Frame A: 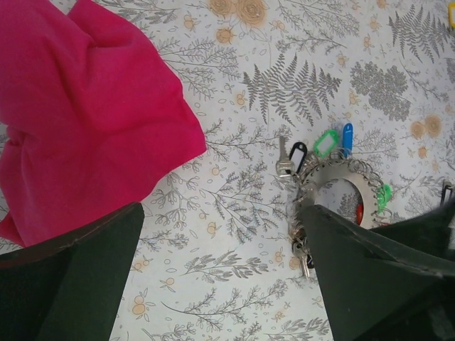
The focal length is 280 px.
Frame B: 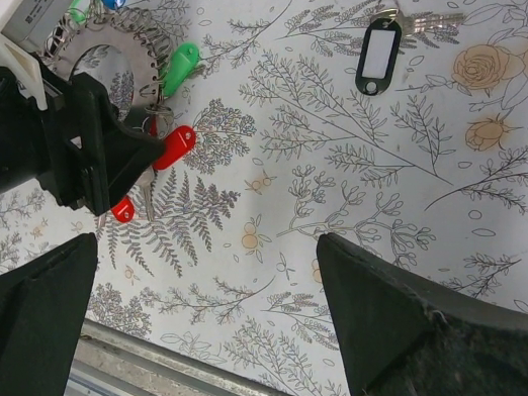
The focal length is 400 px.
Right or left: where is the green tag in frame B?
left

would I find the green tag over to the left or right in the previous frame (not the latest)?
right

